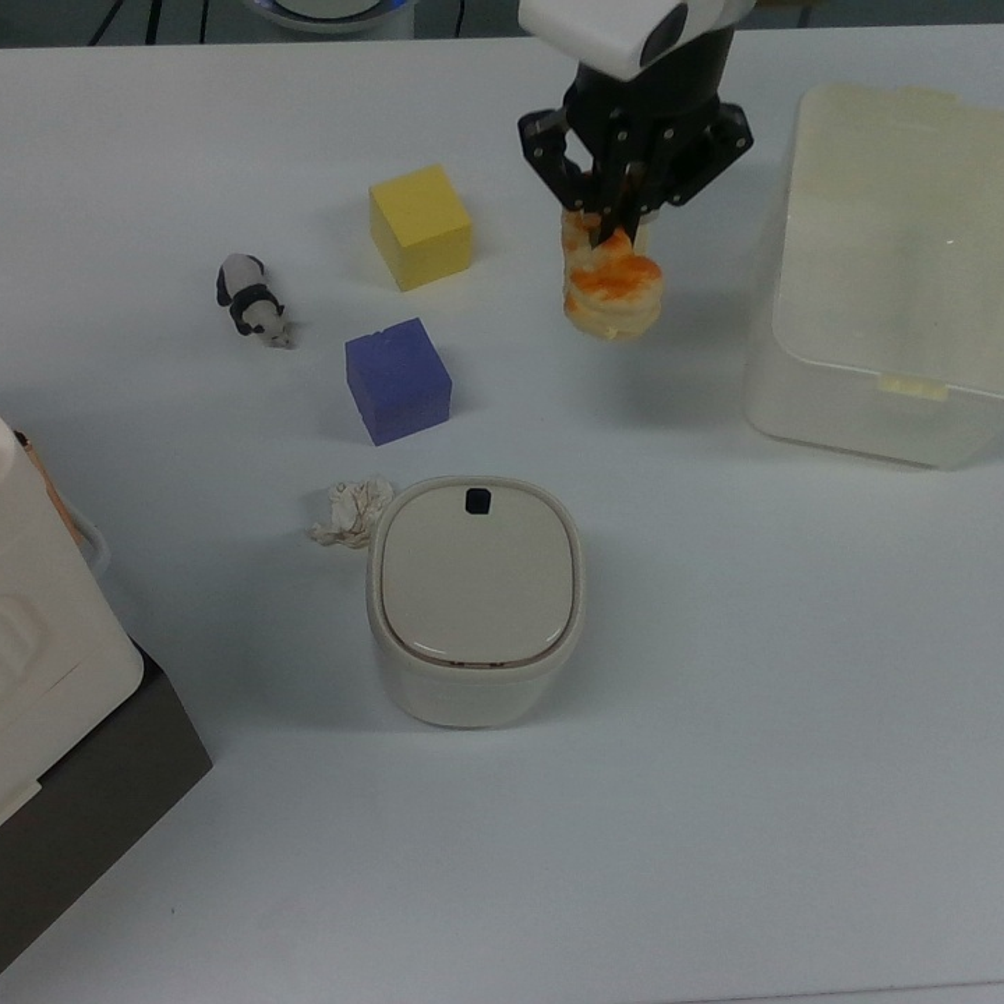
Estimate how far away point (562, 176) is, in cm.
69.7
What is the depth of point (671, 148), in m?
0.680
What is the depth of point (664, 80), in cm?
61.9
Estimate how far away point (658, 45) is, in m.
0.567
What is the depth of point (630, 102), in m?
0.633
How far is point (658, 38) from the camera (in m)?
0.563
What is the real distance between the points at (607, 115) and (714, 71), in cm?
6.2
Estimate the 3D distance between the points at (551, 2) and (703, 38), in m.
0.090
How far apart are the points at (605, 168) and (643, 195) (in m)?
0.037
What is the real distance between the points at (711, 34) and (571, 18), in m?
0.089
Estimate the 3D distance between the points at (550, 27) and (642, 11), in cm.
4.3
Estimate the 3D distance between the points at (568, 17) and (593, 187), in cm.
16.9
